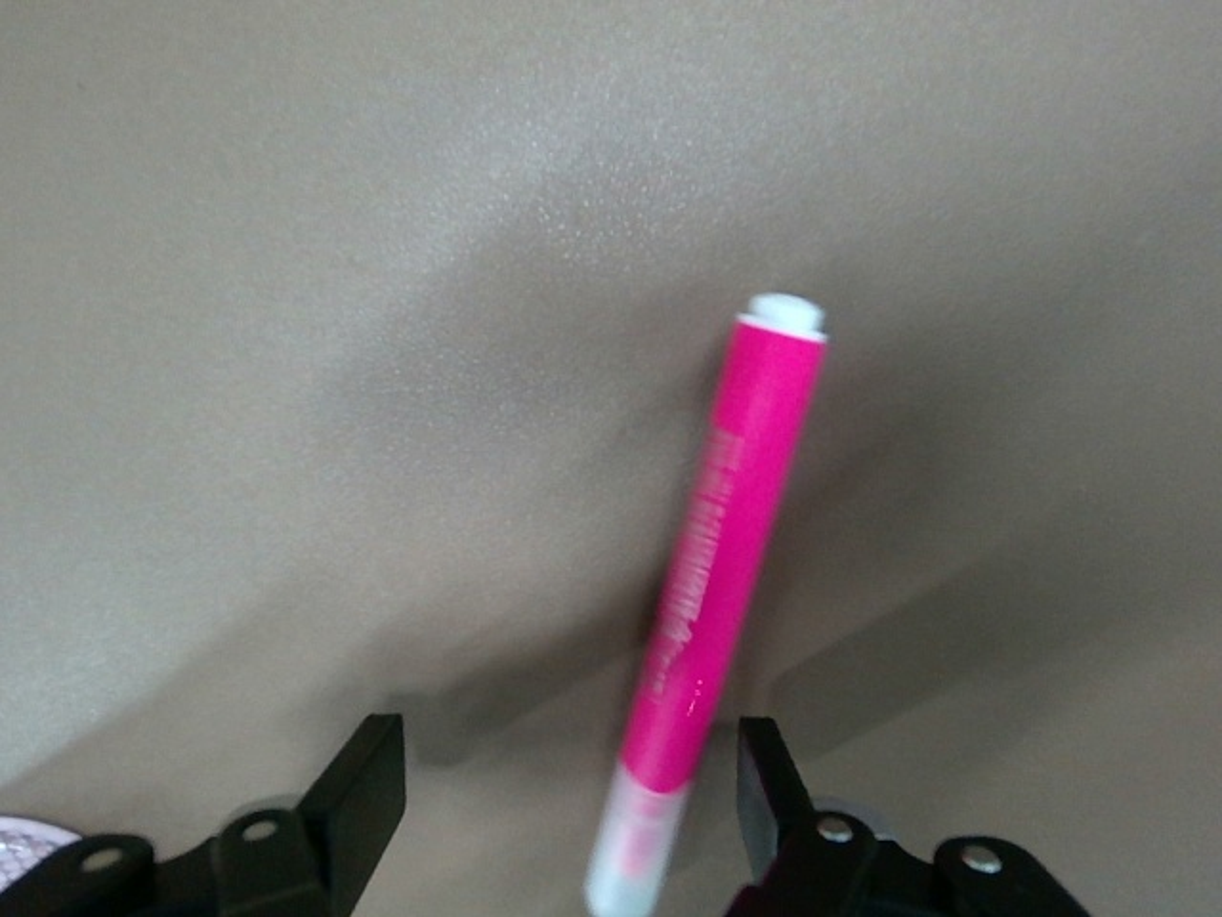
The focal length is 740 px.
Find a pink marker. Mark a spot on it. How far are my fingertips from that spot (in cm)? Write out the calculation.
Where the fingertips would meet: at (570, 746), depth ≈ 16.4 cm
Pink marker: at (774, 358), depth ≈ 12.4 cm
Forward = object depth - fingertip depth = 12.4 - 16.4 = -4.0 cm
Right of the fingertips ≈ 3.7 cm
Down from the fingertips ≈ -8.0 cm
Distance = √(forward² + right² + down²) = √((-4.0)² + 3.7² + (-8.0)²) = 9.7 cm
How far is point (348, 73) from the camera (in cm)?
12.3
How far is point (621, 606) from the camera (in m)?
0.146
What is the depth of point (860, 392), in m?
0.132
